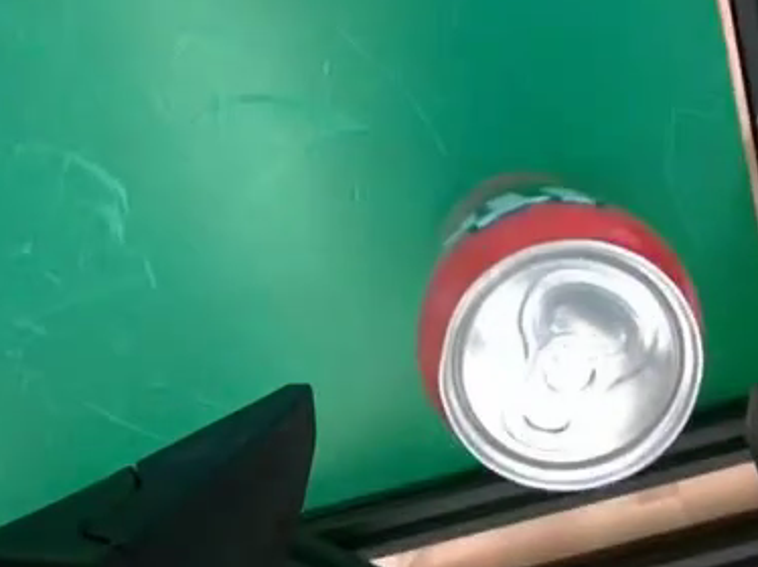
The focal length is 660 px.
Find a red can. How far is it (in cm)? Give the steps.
Pixel: (558, 333)
Opposite edges: (508, 476), (616, 209)
Apparent size = sqrt((616 - 508)^2 + (476 - 209)^2) = 288 px
Real size ≈ 7.1 cm
Depth = focal length * real size / apparent size = 660 * 7.1 / 288 = 16.3 cm
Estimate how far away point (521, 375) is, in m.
0.157
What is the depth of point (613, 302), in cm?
15.6
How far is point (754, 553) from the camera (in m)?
0.290
